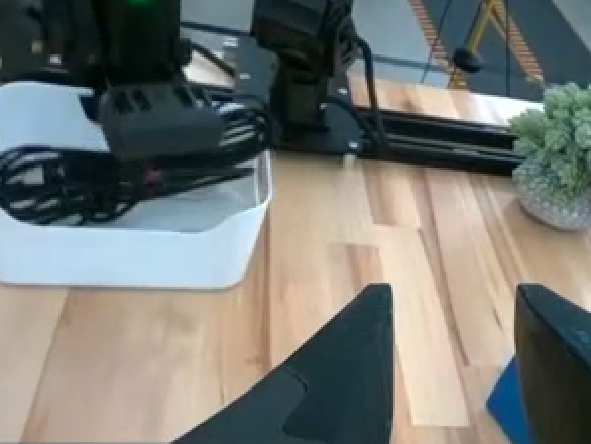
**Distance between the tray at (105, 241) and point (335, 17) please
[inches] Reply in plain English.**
Measured point to point, the tray at (105, 241) and point (335, 17) are 10.8 in apart.

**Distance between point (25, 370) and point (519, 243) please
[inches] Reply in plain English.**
Measured point to point, point (25, 370) and point (519, 243) are 16.5 in apart.

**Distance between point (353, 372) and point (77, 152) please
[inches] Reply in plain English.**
Measured point to point, point (353, 372) and point (77, 152) are 18.3 in apart.

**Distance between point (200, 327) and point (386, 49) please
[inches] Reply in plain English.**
Measured point to point, point (200, 327) and point (386, 49) are 101.1 in apart.

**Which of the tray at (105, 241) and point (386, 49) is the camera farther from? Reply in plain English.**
As for the tray at (105, 241) and point (386, 49), the farther away is point (386, 49).

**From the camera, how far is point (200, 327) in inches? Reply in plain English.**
The distance from the camera to point (200, 327) is 18.6 in.

